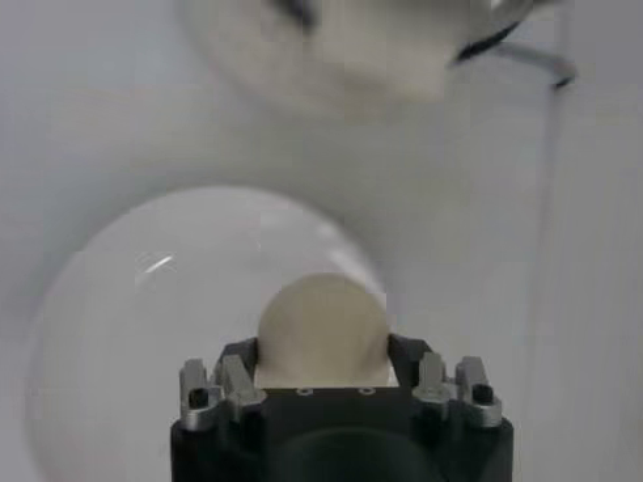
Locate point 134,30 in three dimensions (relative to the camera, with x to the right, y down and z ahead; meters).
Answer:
(-0.160, -0.179, 0.363)

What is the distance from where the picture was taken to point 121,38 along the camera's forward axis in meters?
0.359

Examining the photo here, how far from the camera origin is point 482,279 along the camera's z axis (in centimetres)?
48.1

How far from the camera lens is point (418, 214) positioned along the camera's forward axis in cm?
45.6

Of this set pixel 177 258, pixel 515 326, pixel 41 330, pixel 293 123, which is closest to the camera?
pixel 41 330

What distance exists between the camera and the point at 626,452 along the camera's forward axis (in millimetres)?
549

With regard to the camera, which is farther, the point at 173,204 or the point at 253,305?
the point at 253,305

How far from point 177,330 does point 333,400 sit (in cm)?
23.9

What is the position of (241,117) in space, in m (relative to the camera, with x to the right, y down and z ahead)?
(-0.073, -0.113, 0.393)

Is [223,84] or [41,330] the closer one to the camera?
[41,330]

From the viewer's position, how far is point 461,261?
1.549ft

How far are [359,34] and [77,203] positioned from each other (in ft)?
0.854

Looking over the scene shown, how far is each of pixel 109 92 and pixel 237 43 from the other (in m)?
0.114

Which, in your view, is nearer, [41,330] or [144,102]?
[41,330]

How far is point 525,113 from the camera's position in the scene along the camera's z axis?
1.683ft

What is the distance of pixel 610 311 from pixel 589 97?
269 millimetres

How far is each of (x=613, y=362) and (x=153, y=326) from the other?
0.547m

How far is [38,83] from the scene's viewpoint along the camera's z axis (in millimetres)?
335

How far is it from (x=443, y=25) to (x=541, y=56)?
37.5cm

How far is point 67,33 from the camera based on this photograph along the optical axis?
0.344 meters

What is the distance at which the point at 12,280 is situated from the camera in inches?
12.67

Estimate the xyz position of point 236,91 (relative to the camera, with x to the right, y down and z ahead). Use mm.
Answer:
(-78, -136, 393)

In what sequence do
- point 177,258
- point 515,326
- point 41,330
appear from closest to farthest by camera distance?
point 41,330 < point 177,258 < point 515,326
